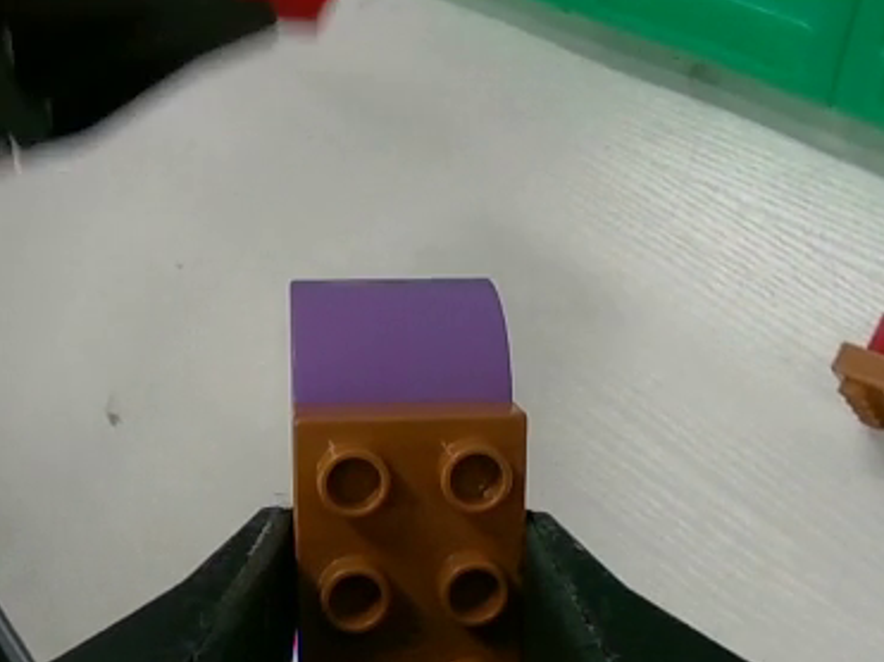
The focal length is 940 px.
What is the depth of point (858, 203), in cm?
34.1
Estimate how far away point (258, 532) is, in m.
0.13
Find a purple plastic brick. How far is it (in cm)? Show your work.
Pixel: (372, 341)
Opposite edges: (291, 344), (506, 341)
Apparent size = sqrt((506 - 291)^2 + (344 - 341)^2) = 215 px
True size: about 3.2 cm
Distance = focal length * true size / apparent size = 940 * 3.2 / 215 = 14.0 cm
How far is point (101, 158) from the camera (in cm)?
58.9
